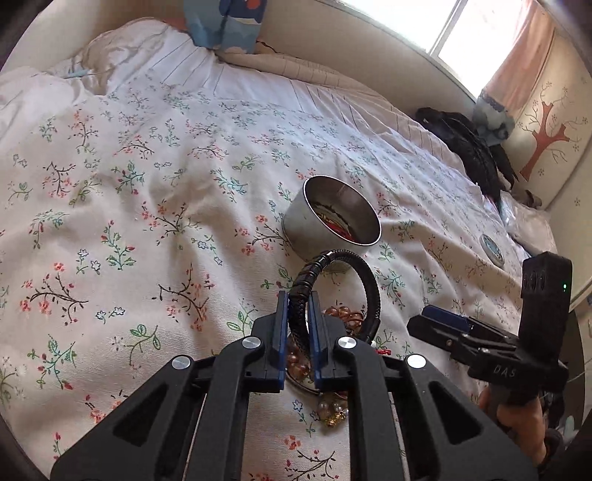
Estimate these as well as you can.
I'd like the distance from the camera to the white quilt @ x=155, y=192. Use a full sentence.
Relative to the camera, the white quilt @ x=155, y=192 sits at a depth of 21.9 cm.
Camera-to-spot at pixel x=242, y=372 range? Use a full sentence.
From the viewpoint of this photo, the spot at pixel x=242, y=372 is 6.5 cm away.
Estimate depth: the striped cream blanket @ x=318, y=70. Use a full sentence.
The striped cream blanket @ x=318, y=70 lies at roughly 70.2 cm from the camera.
